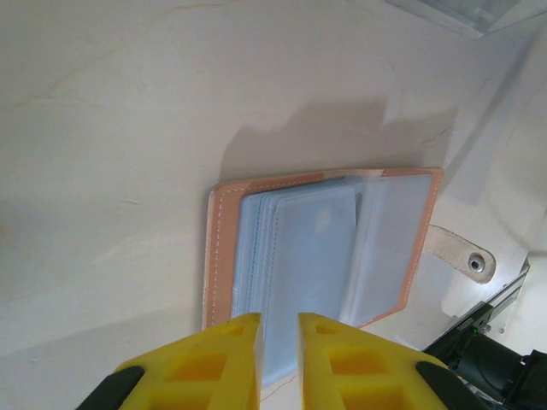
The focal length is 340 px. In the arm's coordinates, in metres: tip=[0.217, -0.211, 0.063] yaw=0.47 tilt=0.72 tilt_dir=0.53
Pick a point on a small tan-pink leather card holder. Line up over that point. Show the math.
Small tan-pink leather card holder: at (224, 256)
Spot straight below the gripper: (198, 262)
Offset right in the image ~ 0.009 m
Offset up in the image ~ 0.001 m
Image right, in the arm's axes = (cos(yaw), sin(yaw)) = (cos(0.47), sin(0.47)) = (0.892, 0.453)
Image up, in the arm's axes = (-sin(yaw), cos(yaw)) = (-0.453, 0.892)
Move = offset right * image right + offset up * image up = 0.009 * (0.892, 0.453) + 0.001 * (-0.453, 0.892) = (0.008, 0.005) m
Goal = tip + move = (0.217, -0.211) + (0.008, 0.005) = (0.225, -0.206) m
Length of the move = sqrt(0.008**2 + 0.005**2) = 0.009 m
Lined up already (within 0.02 m)? 0.009 < 0.02, so yes
